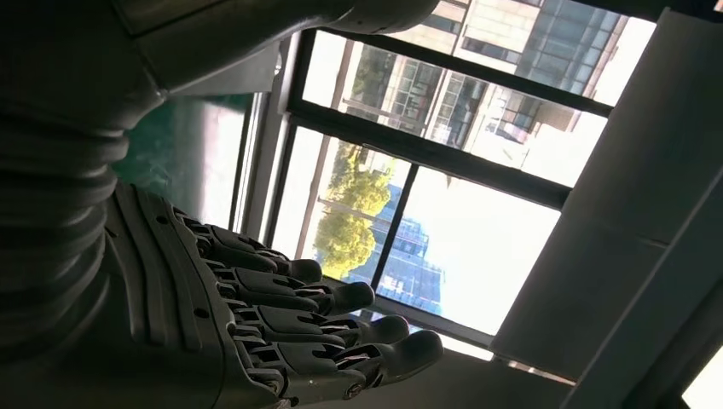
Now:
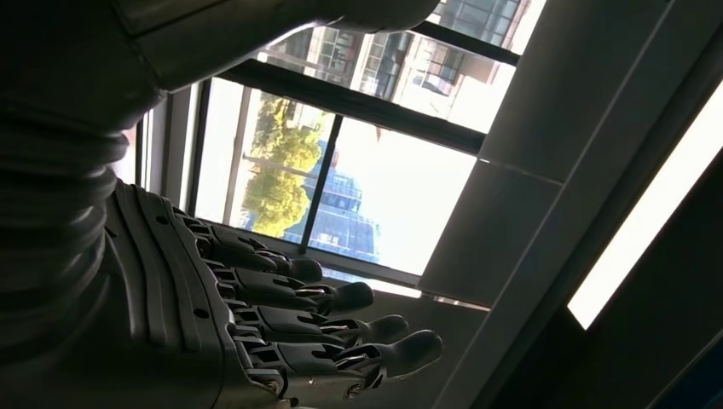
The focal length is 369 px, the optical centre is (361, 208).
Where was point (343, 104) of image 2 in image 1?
[412, 150]
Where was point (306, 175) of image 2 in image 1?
[375, 220]
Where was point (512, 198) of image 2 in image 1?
[601, 257]
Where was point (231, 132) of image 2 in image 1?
[309, 176]
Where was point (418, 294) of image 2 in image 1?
[489, 356]
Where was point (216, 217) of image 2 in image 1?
[287, 256]
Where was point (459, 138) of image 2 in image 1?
[539, 190]
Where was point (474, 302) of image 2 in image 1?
[555, 373]
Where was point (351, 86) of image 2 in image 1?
[423, 133]
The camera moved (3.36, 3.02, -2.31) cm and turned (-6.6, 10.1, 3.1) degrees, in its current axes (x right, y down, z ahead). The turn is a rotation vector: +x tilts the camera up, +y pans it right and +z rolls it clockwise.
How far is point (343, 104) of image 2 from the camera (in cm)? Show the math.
Match in image 1: (412, 150)
Lens distortion: small
Corrected for the turn = (412, 150) rotated by (6.6, -10.1, -3.1) degrees = (343, 105)
Shift in y = 105 - 104 = 1 px, too small to triangulate
Estimated depth: about 241.3 cm
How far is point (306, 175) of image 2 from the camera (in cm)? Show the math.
Match in image 1: (375, 220)
Lens distortion: small
Corrected for the turn = (375, 220) rotated by (6.6, -10.1, -3.1) degrees = (309, 178)
Shift in x = 309 - 306 = 3 px, too small to triangulate
Estimated depth: about 270.5 cm
